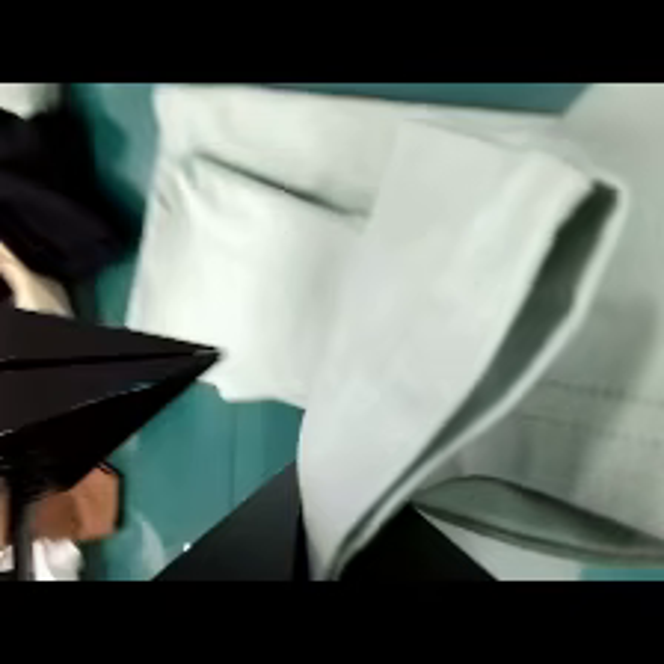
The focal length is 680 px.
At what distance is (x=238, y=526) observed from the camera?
124mm

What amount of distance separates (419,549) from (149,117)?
18.24 inches

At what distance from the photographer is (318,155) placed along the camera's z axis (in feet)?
1.338

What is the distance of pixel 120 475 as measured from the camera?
64.7cm

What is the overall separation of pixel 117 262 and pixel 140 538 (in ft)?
0.853

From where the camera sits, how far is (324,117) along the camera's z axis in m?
0.399

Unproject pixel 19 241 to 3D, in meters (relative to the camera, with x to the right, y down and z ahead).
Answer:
(-0.224, -0.106, 0.566)

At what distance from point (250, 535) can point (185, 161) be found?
0.401 meters

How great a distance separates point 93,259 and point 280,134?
0.222 m

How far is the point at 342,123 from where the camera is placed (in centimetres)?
39.3

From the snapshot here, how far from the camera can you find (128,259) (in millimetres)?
564

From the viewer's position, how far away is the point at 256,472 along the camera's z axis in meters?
0.523

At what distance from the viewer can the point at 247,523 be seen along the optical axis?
12.5cm

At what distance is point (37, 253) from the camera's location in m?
0.571

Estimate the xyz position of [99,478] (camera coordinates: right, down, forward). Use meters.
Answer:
(-0.180, 0.105, 0.647)

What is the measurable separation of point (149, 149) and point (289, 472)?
41.7 cm

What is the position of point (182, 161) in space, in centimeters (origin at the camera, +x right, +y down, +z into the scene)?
(-7.4, -14.6, 47.7)

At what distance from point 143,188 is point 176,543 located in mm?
309
